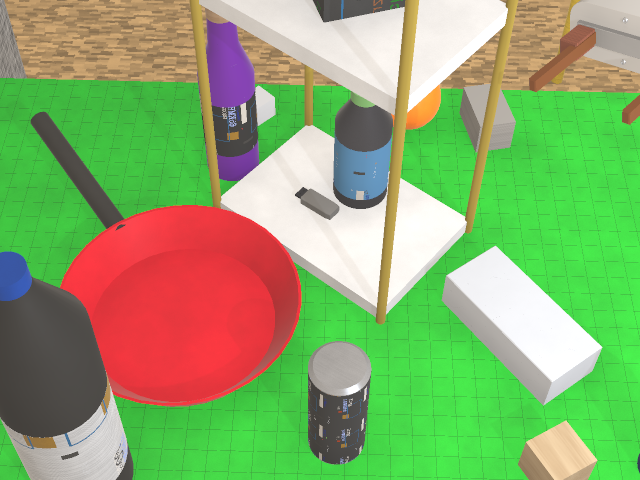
In camera coordinates, the pan located at x=178, y=293 has a depth of 103 cm.
The depth of the box located at x=520, y=324 is 96 cm.
The image puts the bottle located at x=231, y=100 at a depth of 104 cm.
The difference in camera distance, the point at x=263, y=55 minus the can located at x=338, y=401, is 165 cm.
